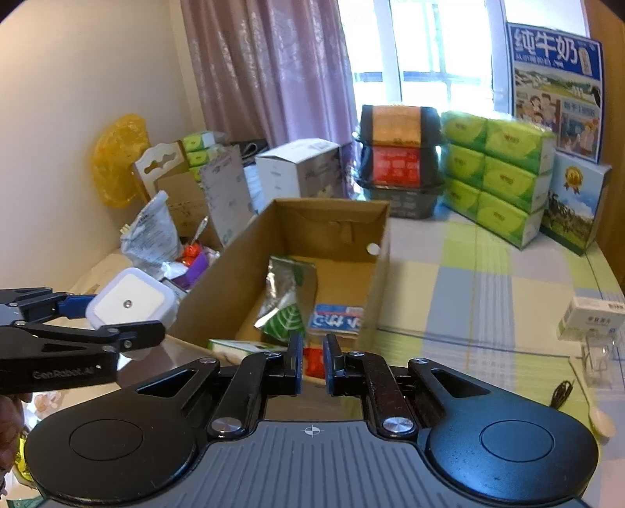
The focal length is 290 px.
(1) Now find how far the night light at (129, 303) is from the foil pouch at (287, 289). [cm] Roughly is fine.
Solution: 28 cm.
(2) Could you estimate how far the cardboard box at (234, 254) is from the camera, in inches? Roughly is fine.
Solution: 17 in.
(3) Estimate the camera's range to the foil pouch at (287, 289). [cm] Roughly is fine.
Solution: 45 cm.
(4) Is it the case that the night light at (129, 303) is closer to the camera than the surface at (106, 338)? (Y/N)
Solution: N.
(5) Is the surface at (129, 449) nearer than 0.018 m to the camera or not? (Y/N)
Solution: N.
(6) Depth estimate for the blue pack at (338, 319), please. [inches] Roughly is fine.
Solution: 16 in.
